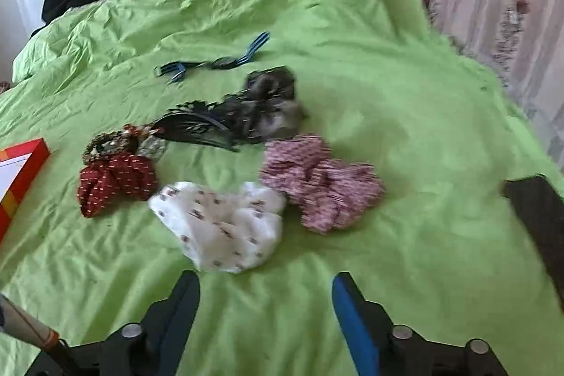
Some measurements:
- which nearer the white scrunchie near (225, 227) vs the grey scrunchie near (270, 104): the white scrunchie
- Euclidean the black comb clip near (198, 127)–the grey scrunchie near (270, 104): 8.7 cm
- the red dotted scrunchie near (116, 181) vs the pink checked scrunchie near (320, 181) nearer: the pink checked scrunchie
- grip width for the grey scrunchie near (270, 104): 8.3 cm
